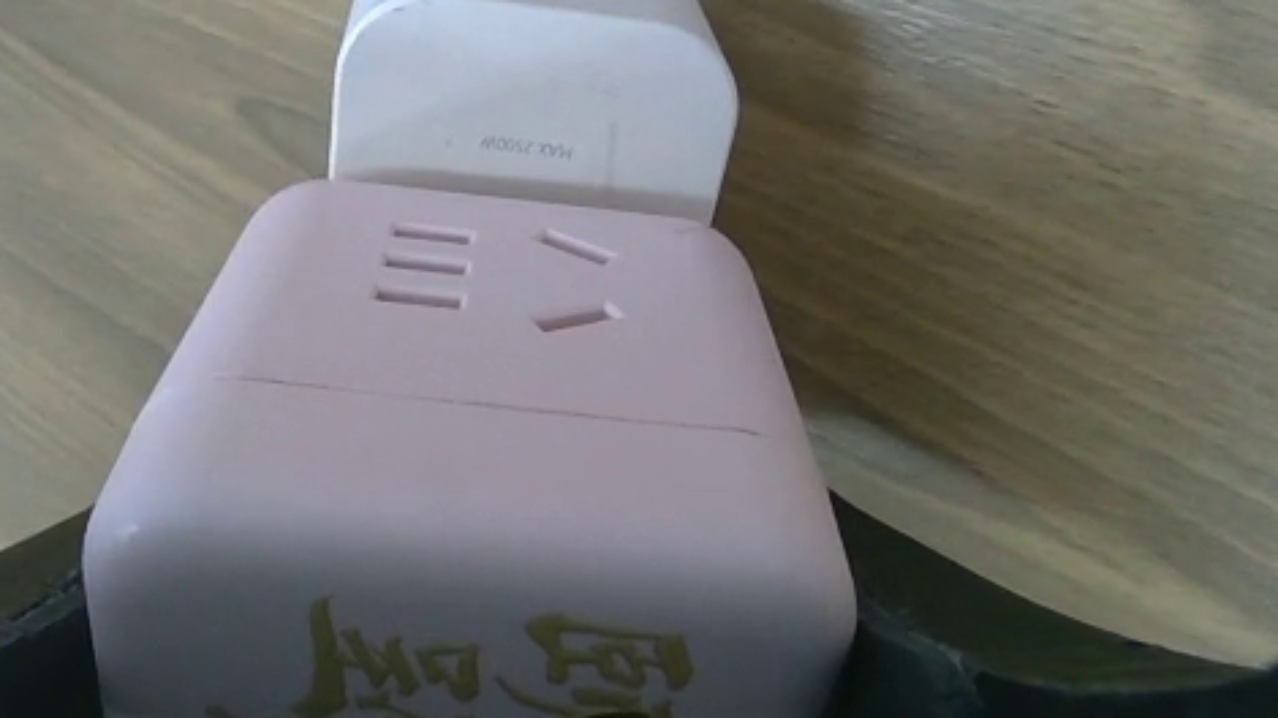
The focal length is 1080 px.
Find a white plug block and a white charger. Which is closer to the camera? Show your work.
White plug block: pixel (515, 69), depth ≈ 11.2 cm
White charger: pixel (471, 599), depth ≈ 7.3 cm
Comparison: 7.3 < 11.2
Answer: white charger
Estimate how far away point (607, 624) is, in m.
0.074
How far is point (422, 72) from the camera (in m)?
0.113
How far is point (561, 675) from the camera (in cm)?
7.6
